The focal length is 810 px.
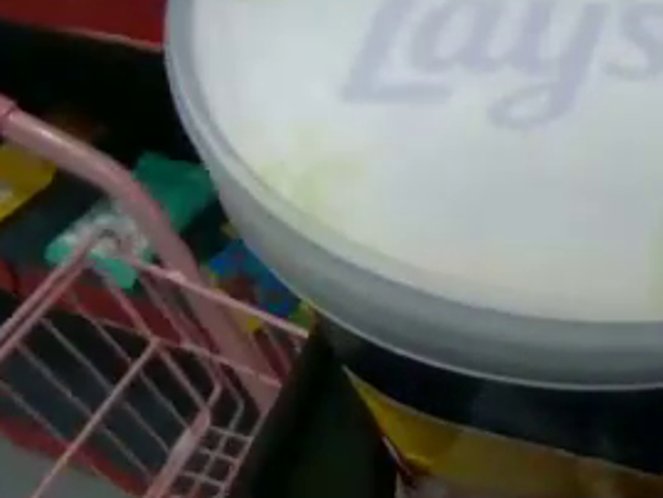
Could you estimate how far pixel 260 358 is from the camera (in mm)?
703

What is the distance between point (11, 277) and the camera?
3.663 feet

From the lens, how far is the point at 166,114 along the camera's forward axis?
118.5 cm

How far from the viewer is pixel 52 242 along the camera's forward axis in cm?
111.7

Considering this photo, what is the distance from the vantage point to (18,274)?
3.649ft
